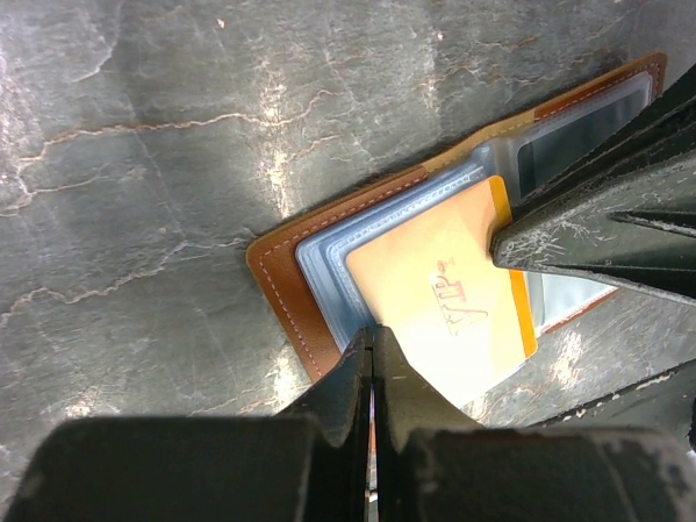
Input: How far must the arm move sideways so the gripper is aligned with the orange-gold card near (456, 310)?
Output: Right by 0.029 metres.
Input: How deep is the orange-gold card near (456, 310) relative to the fingertips, in the gripper's pointing direction?
Output: 0.012 metres.
